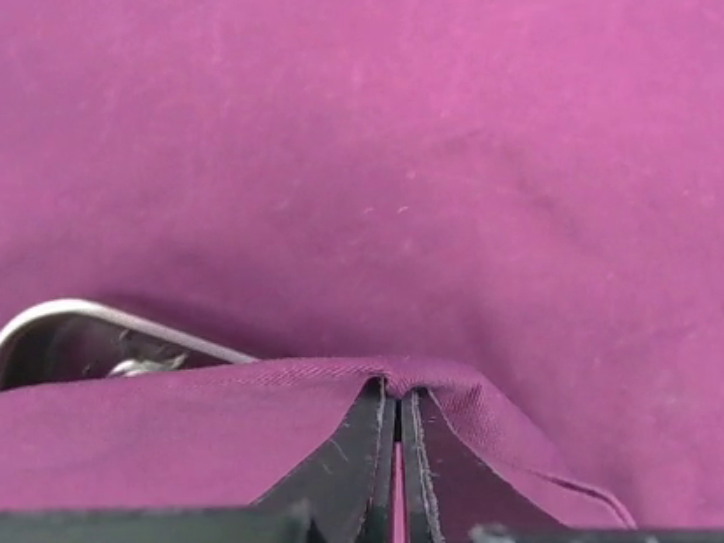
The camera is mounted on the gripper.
Q: Along the viewing direction, how far away is point 696,501?
a. 7.9 inches
b. 12.9 inches
A: b. 12.9 inches
Q: Quick one: depth of point 165,202?
a. 7.4 inches
b. 17.3 inches
c. 4.9 inches
d. 11.3 inches
A: d. 11.3 inches
Q: is point 346,25 more distant from the lens than point 309,384
a. No
b. Yes
A: b. Yes
Q: What's the depth of point 572,200 in this frame?
a. 11.7 inches
b. 24.1 inches
A: a. 11.7 inches
Q: Depth of point 193,330 from the viewer?
a. 11.7 inches
b. 7.7 inches
c. 5.0 inches
A: a. 11.7 inches
